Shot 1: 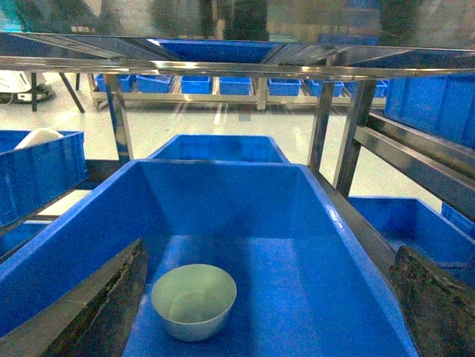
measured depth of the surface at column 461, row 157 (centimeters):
57.2
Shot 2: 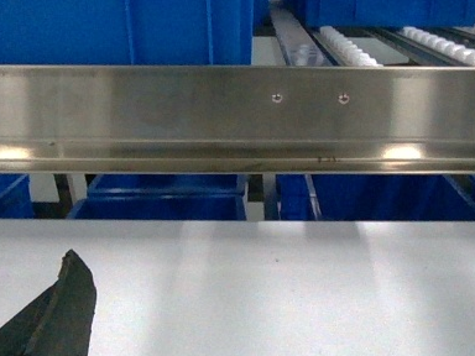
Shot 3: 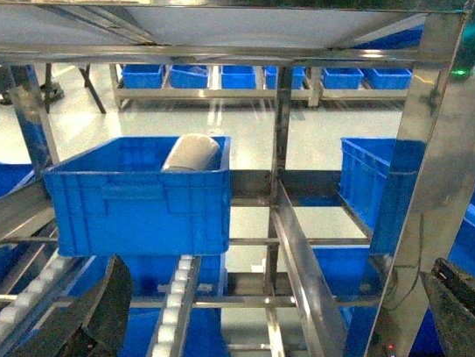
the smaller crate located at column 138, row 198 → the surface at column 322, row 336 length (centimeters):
37.1
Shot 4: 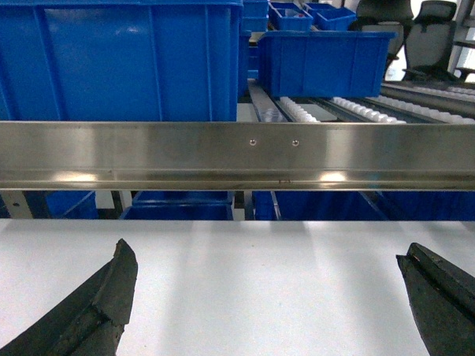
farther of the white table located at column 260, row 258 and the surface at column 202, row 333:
white table located at column 260, row 258
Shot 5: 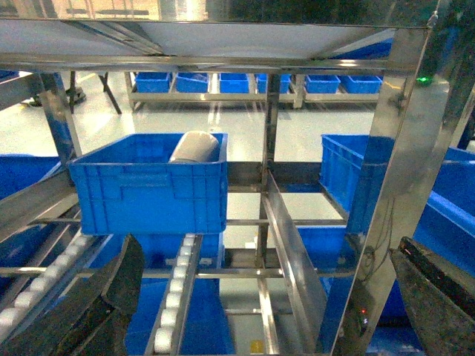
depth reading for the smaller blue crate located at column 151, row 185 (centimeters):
60.8
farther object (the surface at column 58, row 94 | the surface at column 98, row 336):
surface at column 58, row 94
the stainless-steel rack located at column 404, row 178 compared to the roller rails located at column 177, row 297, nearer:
stainless-steel rack
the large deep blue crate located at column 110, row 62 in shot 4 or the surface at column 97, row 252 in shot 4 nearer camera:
large deep blue crate located at column 110, row 62 in shot 4
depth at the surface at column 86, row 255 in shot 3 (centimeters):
65.0
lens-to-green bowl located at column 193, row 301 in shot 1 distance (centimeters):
46.4
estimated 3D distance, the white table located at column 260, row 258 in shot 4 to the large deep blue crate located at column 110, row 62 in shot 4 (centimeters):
33.3
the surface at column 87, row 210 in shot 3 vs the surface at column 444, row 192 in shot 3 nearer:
surface at column 444, row 192 in shot 3
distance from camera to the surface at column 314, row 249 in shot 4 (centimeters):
48.0
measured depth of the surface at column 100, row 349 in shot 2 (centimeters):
40.6
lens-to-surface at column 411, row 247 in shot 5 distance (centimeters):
9.5
